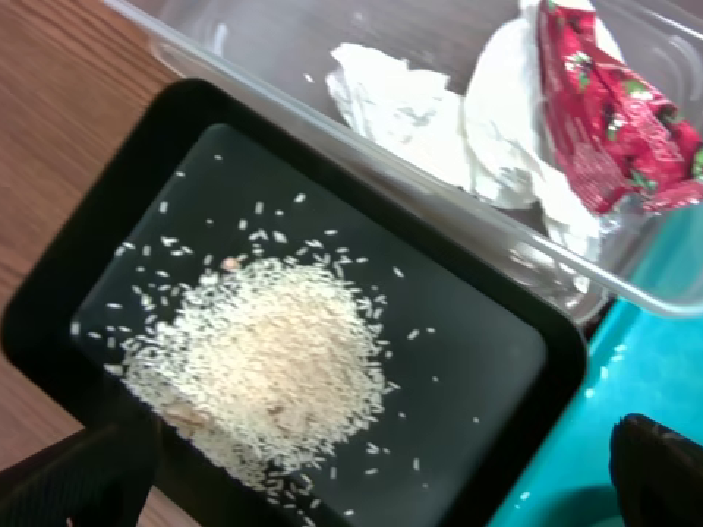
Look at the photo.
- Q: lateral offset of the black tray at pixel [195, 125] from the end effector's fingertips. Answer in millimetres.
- Left 118 mm
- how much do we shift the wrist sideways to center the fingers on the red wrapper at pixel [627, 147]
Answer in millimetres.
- Right 106 mm
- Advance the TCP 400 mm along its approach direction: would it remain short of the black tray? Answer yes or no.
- No
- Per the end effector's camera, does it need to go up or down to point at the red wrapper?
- Up
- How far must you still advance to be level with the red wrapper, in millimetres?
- 139 mm
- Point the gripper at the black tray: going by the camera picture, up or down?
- Up
